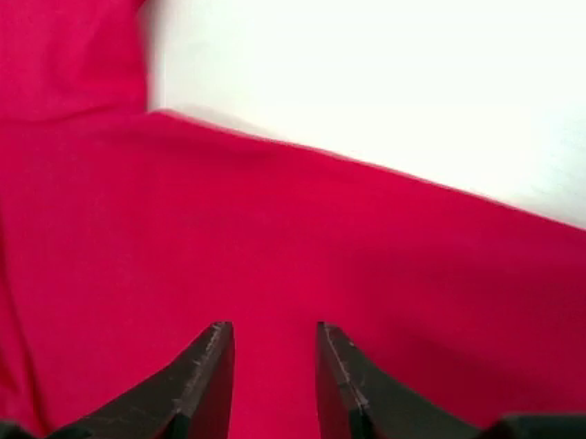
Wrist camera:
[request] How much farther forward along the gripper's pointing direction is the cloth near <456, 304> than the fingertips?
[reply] 2.4cm.
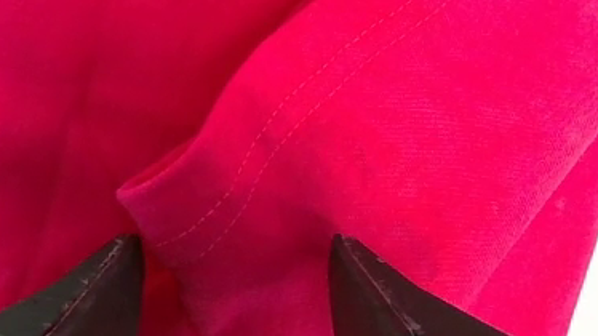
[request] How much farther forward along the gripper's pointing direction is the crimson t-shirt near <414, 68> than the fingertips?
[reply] 2.5cm.
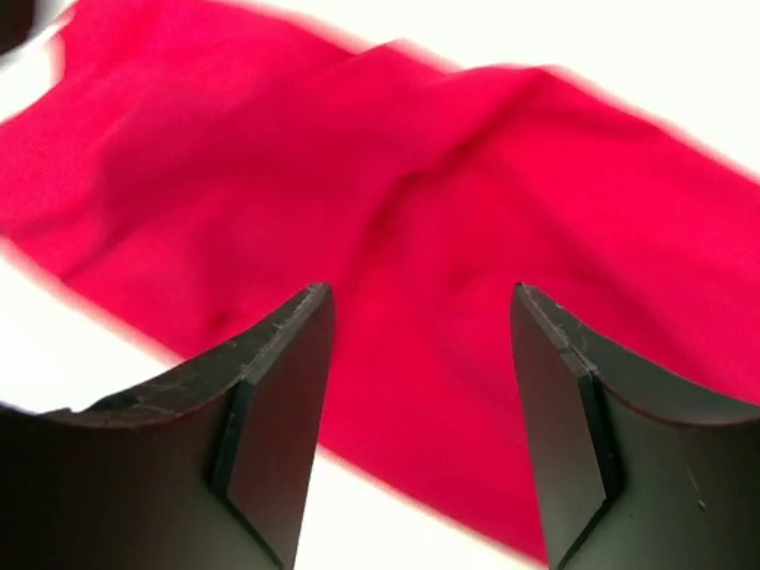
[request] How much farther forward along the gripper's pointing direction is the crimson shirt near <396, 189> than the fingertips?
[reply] 13.7cm.
